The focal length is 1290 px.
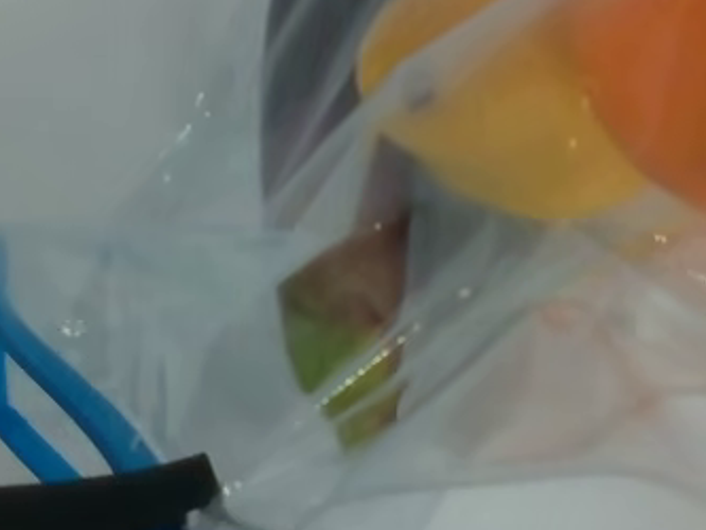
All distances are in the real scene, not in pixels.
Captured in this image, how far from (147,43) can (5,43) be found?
86mm

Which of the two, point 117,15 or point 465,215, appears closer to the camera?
point 465,215

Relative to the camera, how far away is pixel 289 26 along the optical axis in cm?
38.4

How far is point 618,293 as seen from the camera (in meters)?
0.294

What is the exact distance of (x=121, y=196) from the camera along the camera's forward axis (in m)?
0.424

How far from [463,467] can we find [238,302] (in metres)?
0.086

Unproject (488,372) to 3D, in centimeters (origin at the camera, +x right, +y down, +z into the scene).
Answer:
(3.2, 2.5, 30.9)

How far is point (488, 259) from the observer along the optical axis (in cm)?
30.8

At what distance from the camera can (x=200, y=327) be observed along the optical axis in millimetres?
371

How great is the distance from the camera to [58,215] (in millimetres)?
445

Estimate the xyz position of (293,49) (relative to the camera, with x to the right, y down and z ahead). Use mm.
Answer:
(-17, -62, 379)

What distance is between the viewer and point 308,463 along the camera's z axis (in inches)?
13.15

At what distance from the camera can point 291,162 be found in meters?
0.364

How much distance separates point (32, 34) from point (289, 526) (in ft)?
0.777

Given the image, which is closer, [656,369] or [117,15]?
[656,369]

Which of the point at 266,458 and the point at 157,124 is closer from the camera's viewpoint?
the point at 266,458

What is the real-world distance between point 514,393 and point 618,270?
0.038m

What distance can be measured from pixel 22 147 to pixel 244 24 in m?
0.114

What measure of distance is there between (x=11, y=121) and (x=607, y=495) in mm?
282

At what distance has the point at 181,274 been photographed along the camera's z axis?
386mm

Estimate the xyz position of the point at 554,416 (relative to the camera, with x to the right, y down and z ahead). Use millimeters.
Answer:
(46, 35, 301)
